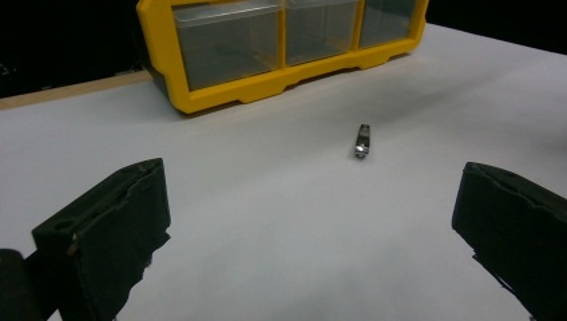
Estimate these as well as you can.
1. State how much farther from the camera the point at (316, 224) is than the point at (484, 210). I need it in mm. Digits only.
125
2. State how much farther from the camera the point at (14, 119) is than the point at (54, 161). I need it in mm. Digits only.
55
3. State how much farther from the camera the point at (371, 213) is than the point at (546, 240). I need it in mm. Digits only.
147
4. what is distance of the point at (305, 26) to the camera
I need it in mm. Digits only.
342
